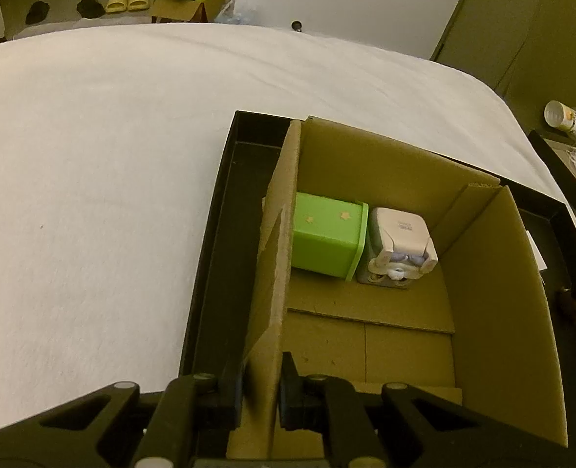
how far between the spot at 333,112 and the spot at 168,108
I need it in cm. 18.0
Give me the range from the camera to the spot at 80,272. I need it in cm. 22.6
Find the distance between the spot at 413,217 and the camera. I need it in cm. 25.1
how far away is the spot at 209,0 from the camera in this shot
I need it in cm. 121.8
